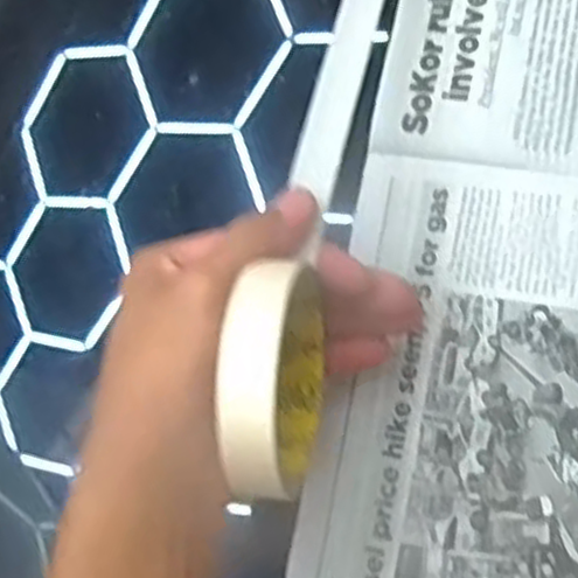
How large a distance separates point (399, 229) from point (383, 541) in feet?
0.45

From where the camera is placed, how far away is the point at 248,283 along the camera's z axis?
1.002 feet

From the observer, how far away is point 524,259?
380 millimetres

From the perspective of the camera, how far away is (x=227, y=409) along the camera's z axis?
290 millimetres

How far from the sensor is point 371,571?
38.3 cm

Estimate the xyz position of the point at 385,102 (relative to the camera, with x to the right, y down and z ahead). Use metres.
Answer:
(0.047, -0.090, 0.412)

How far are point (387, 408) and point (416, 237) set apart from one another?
78 millimetres

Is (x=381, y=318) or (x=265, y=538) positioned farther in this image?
(x=265, y=538)

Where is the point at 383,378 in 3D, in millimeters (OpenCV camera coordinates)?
(43, 40, 396)

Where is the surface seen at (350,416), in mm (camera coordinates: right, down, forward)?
(28, 57, 398)

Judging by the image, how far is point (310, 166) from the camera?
35.6 centimetres

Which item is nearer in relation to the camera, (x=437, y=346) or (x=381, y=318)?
(x=381, y=318)

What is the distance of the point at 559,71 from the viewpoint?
391mm

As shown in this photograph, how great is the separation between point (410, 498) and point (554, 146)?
0.17 m

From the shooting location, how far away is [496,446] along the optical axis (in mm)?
372

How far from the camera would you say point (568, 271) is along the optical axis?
0.37m

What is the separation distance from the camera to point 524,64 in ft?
1.30

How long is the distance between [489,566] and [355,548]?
0.193 ft

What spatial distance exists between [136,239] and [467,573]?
214 mm

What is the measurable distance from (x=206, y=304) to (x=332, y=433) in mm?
123
